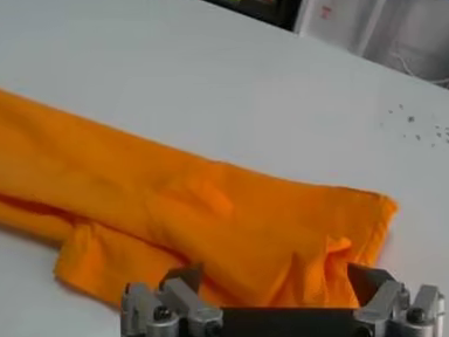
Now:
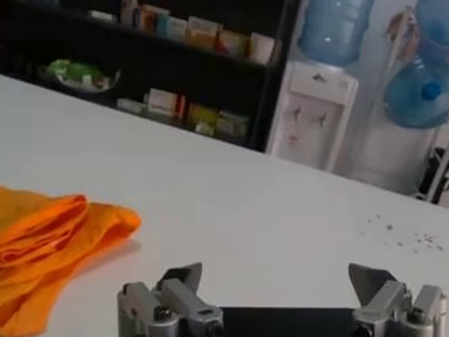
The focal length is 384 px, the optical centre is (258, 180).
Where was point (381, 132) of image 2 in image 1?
[427, 5]
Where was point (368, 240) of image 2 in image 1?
[387, 132]
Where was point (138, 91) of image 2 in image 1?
out of view
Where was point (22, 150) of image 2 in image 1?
[39, 24]
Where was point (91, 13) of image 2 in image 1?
out of view
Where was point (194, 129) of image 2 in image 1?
out of view
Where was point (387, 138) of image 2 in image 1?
[432, 12]
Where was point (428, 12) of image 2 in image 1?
out of view
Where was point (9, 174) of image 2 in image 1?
[30, 52]
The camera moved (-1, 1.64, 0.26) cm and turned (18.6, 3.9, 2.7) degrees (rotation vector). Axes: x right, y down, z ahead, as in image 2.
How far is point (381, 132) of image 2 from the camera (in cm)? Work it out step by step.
Match in image 1: (427, 5)
Lens distortion: small
With the camera's turn undone = (427, 5) rotated by (-18.6, -3.9, -2.7) degrees = (379, 137)
Disparity in y = 137 - 132 = 5 px, too small to triangulate
Depth ≈ 189.4 cm
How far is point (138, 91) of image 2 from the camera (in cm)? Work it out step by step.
Match in image 1: out of view, so can't triangulate
Depth ≈ 206.8 cm
